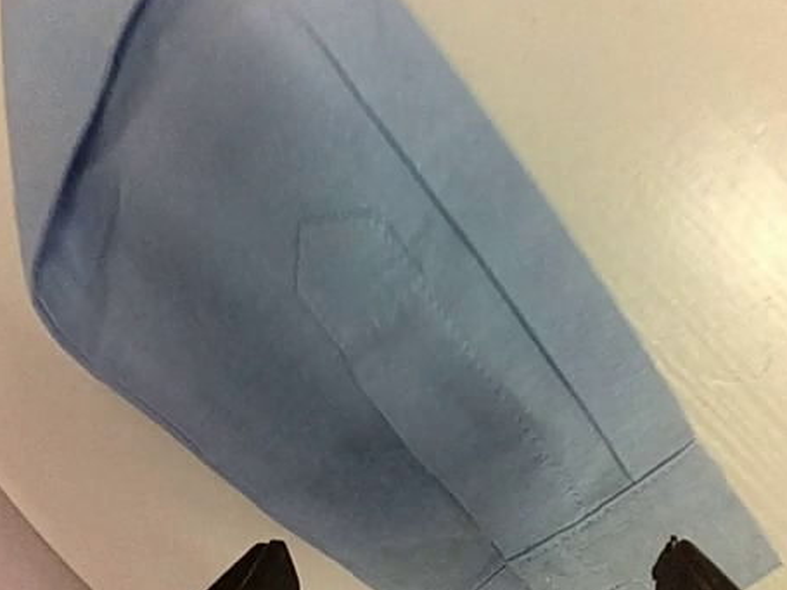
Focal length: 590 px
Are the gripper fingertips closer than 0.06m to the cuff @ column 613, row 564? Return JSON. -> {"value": false}
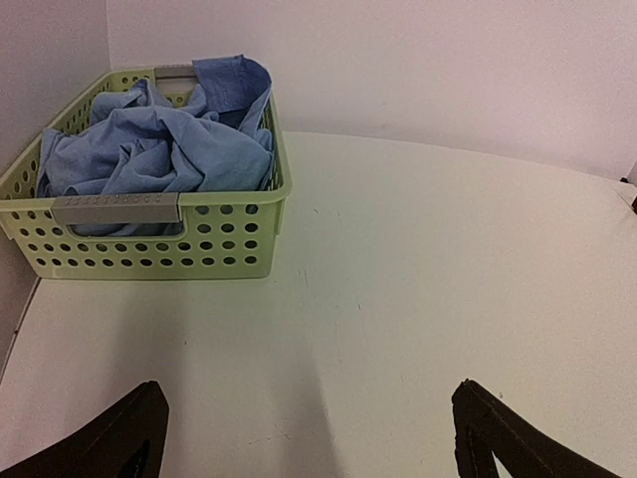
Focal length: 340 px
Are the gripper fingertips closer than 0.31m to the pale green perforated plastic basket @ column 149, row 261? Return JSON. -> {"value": true}
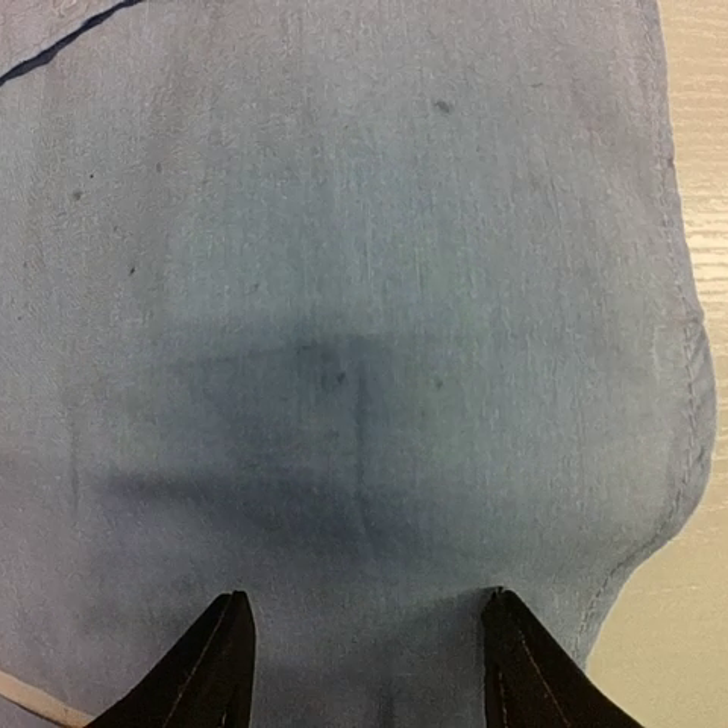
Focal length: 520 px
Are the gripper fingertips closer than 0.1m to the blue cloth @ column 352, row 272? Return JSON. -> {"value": true}
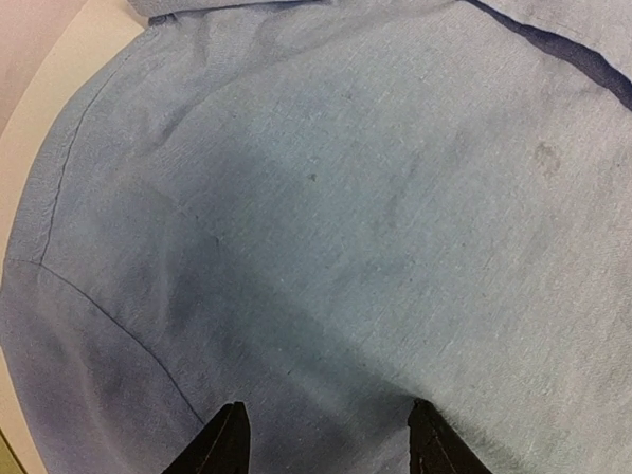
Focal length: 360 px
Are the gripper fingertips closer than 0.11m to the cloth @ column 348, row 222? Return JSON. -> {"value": true}
